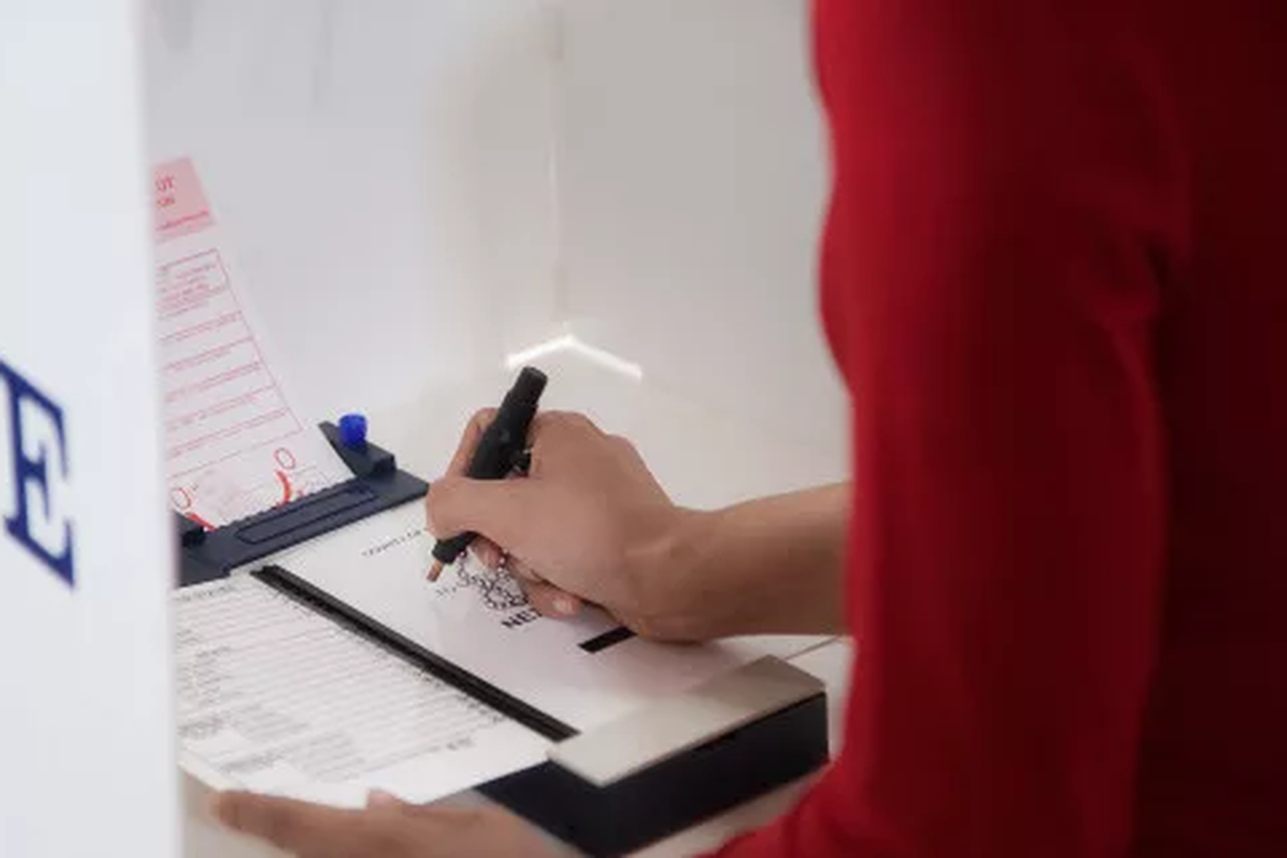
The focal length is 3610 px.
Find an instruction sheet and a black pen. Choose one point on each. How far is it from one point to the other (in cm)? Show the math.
Instruction sheet: pixel (223, 376), depth: about 181.4 cm
Black pen: pixel (497, 454), depth: about 173.6 cm
Difference across the image: about 14.2 cm
Depth difference = 181.4 - 173.6 = 7.8 cm
Straight-line distance = sqrt(difference across the image^2 + depth difference^2) = sqrt(14.2^2 + 7.8^2) = 16.2 cm
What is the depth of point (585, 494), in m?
1.685
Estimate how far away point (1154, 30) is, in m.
1.171
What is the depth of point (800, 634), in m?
1.648
